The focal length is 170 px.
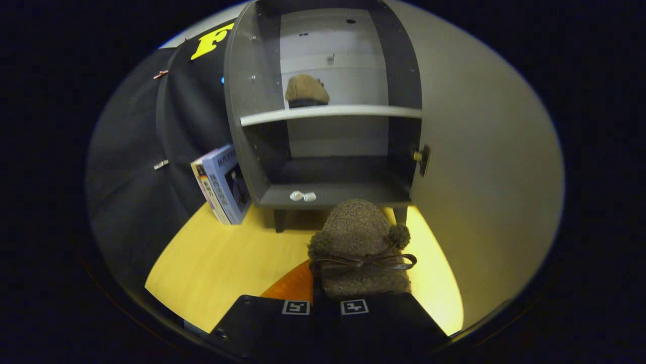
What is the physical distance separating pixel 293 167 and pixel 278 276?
0.343 meters

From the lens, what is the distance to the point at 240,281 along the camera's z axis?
273 millimetres

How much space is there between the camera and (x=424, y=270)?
10.09 inches

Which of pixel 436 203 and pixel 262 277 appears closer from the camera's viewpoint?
pixel 436 203

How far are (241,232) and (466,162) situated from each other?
20.65 inches

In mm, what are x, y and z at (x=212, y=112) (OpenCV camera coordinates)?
(-497, -376, 517)

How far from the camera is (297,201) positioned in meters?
0.319

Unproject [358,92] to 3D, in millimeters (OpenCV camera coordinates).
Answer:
(101, -349, 437)

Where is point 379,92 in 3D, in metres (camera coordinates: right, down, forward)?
(0.171, -0.354, 0.429)

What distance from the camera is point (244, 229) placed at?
42.8cm

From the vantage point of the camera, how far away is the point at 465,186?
0.148 meters

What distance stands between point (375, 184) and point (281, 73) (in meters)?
0.500

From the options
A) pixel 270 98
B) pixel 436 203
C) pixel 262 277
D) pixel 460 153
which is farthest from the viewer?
pixel 270 98

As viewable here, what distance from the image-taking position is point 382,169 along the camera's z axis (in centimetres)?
43.7

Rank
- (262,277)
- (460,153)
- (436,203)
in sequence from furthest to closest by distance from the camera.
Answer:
(262,277) → (436,203) → (460,153)

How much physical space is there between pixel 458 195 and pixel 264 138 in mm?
405

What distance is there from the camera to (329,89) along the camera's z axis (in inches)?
17.12

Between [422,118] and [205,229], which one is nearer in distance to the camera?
[422,118]

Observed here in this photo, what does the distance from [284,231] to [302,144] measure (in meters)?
0.336

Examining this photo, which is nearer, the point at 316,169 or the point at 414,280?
the point at 414,280

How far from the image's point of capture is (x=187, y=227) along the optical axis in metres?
0.434

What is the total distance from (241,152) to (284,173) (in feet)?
0.597

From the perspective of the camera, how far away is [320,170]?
458 millimetres
